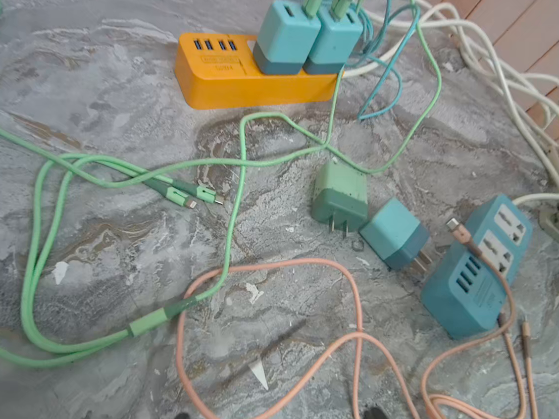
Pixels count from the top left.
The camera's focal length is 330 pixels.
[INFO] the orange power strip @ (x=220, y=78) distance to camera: 26.2 cm
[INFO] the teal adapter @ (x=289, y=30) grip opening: 4.2 cm
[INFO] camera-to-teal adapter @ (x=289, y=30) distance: 25.0 cm
